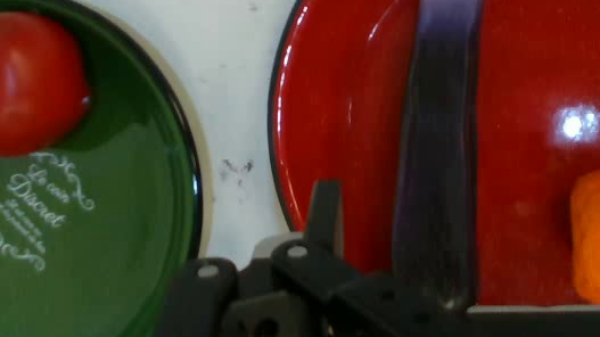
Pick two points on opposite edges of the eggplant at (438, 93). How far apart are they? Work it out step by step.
Physical size ≈ 3.2 cm
Opposite edges: (406, 93), (475, 95)
Size in pixels = √((475 − 406)² + (95 − 93)²) = 69 px
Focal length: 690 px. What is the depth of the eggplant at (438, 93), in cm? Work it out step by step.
Depth = focal length × physical size ÷ size in pixels = 690 × 3.2 ÷ 69 = 32.0 cm
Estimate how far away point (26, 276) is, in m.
0.377
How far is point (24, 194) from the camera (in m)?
0.379
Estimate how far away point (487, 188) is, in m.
0.337
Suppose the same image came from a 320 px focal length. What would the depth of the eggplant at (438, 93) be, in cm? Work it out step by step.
Depth = focal length × physical size ÷ size in pixels = 320 × 3.2 ÷ 69 = 14.8 cm
